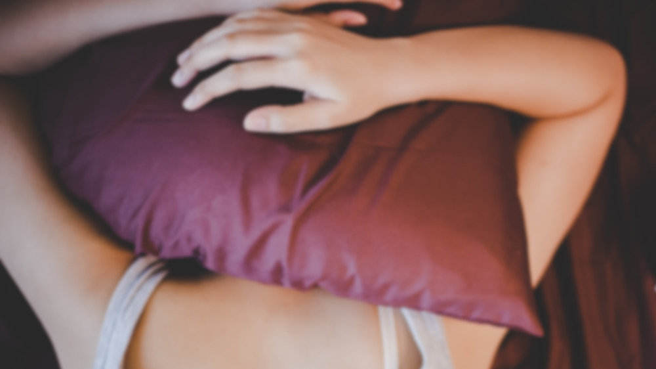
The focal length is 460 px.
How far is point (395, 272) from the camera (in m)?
0.358
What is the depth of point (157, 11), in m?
0.418
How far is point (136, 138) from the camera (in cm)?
36.7
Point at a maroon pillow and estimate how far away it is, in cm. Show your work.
Position in the image: (295, 189)
Opposite edges: (43, 114), (523, 252)
Span in pixels = sqrt((523 - 43)**2 + (252 - 114)**2) = 499 px
Real span ~ 40.0 cm
Depth = focal length * real span / span in pixels = 460 * 40.0 / 499 = 36.9 cm
